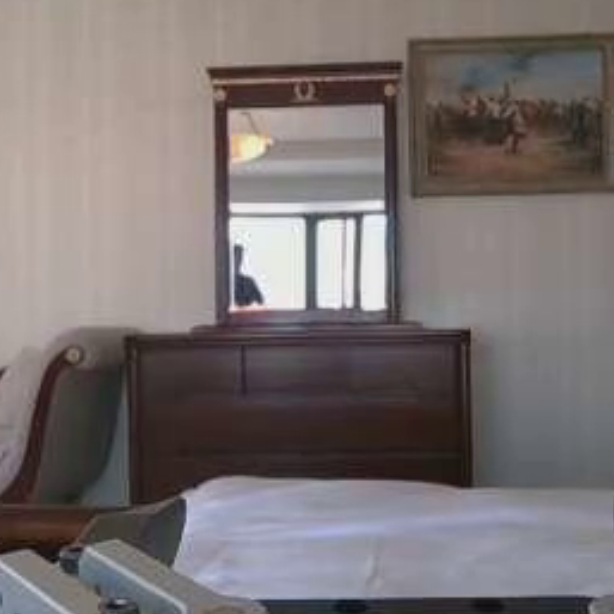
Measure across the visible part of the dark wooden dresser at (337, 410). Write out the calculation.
Physical size ~ 111.5 cm
Opposite edges: (131, 415), (467, 408)
Apparent size = sqrt((467 - 131)**2 + (415 - 408)**2) = 336 px
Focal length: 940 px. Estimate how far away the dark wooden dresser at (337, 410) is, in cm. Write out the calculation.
Distance = focal length * physical size / apparent size = 940 * 111.5 / 336 = 311.9 cm
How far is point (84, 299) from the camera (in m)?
3.623
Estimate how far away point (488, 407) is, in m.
3.554
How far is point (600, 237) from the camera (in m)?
3.550
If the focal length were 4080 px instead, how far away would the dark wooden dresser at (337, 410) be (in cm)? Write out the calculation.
Distance = focal length * physical size / apparent size = 4080 * 111.5 / 336 = 1353.9 cm
